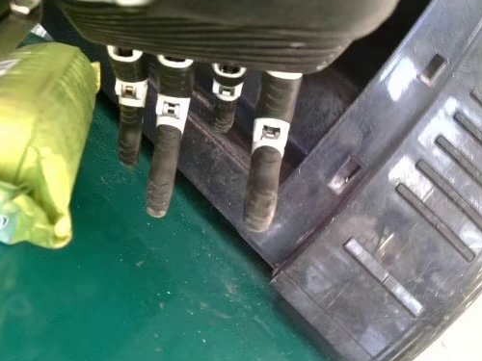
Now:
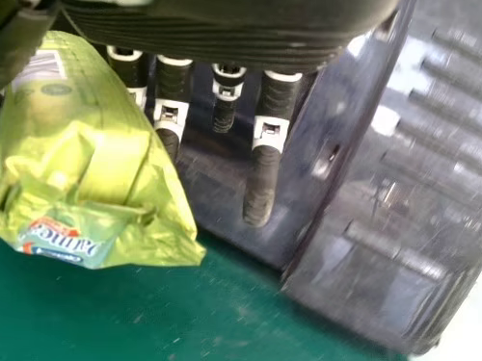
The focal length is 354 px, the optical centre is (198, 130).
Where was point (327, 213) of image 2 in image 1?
[332, 223]
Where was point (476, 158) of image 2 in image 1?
[481, 213]
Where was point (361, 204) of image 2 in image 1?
[365, 223]
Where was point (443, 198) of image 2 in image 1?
[442, 240]
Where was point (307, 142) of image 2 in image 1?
[332, 156]
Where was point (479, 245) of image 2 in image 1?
[462, 294]
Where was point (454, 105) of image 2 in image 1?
[474, 159]
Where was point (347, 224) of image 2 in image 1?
[347, 239]
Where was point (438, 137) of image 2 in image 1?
[452, 183]
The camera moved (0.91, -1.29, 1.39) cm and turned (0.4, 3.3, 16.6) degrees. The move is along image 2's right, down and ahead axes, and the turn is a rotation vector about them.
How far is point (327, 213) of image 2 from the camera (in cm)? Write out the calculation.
Match in image 1: (332, 223)
Lens distortion: too large to triangulate
Depth by eye ≈ 17.7 cm
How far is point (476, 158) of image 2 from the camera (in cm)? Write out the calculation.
Match in image 1: (481, 213)
Lens distortion: too large to triangulate
Depth by eye ≈ 14.8 cm
